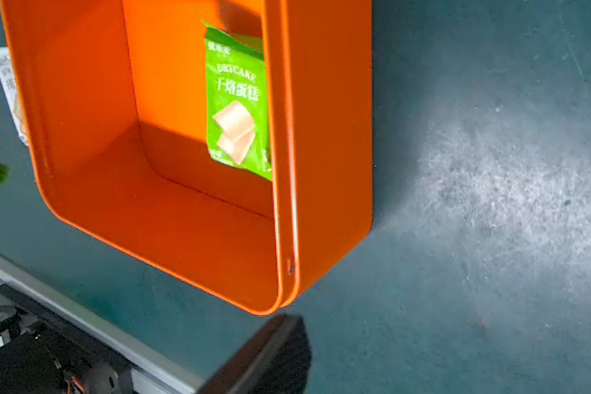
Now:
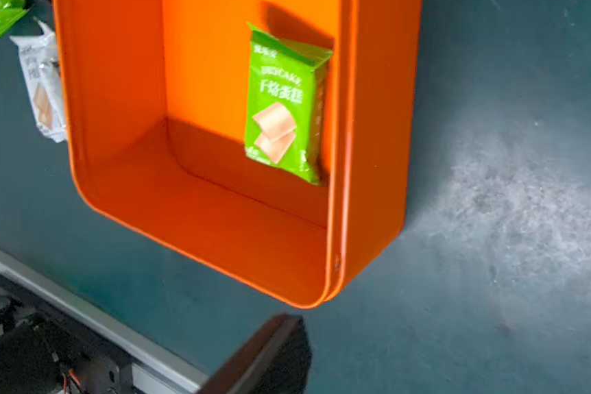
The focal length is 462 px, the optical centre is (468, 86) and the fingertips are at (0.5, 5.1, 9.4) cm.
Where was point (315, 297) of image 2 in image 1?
[271, 301]
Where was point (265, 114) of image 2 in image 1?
[224, 114]
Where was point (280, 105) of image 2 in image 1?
[237, 104]
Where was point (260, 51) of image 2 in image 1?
[214, 48]
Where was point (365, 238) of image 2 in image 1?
[323, 239]
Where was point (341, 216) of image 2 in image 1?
[290, 216]
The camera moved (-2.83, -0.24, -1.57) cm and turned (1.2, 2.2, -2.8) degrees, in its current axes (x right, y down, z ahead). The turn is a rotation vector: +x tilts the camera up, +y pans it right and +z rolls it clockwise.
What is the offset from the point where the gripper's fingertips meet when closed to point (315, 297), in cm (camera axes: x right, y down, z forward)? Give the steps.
Match in image 1: (271, 301)
Lens distortion: small
Corrected for the turn = (271, 301) rotated by (-1.2, -2.2, 2.8) degrees = (237, 306)
Parallax in x = 237 − 315 = -78 px
Pixels from centre = 237 − 468 = -231 px
Depth = (focal length × move right − pixels from centre × move ahead) / parallax = (462 × (-2.83) − (-231) × (-1.57)) / (-78) = (-1307.46 − 362.67) / (-78) = -1670.13 / (-78) = 21.4 cm
Right of the camera ≈ -7.1 cm
Down from the camera ≈ 9.1 cm
Offset = (right, down, depth) − fingertips = (-7.1, 9.1, 21.4) − (0.5, 5.1, 9.4) = (-7.6, 4.0, 12.0) cm
Is that point where the fingertips would close? no
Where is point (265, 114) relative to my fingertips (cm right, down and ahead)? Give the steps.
Match in image 1: (224, 114)
Lens distortion: small
Corrected for the turn = (224, 114) rotated by (-1.2, -2.2, 2.8) degrees = (199, 112)
Parallax in x = 199 − 265 = -66 px
Pixels from centre = 199 − 468 = -269 px
Depth = (focal length × move right − pixels from centre × move ahead) / parallax = (462 × (-2.83) − (-269) × (-1.57)) / (-66) = (-1307.46 − 422.33) / (-66) = -1729.79 / (-66) = 26.2 cm
Right of the camera = (x − centre x) × depth / focal length = (265 − 468) × 26.2 / 462 = -11.5 cm
Down from the camera = (y − centre y) × depth / focal length = (114 − 86) × 26.2 / 462 = 1.6 cm
Offset = (right, down, depth) − fingertips = (-11.5, 1.6, 26.2) − (0.5, 5.1, 9.4) = (-12.0, -3.5, 16.8) cm
Is that point where the fingertips would close? no
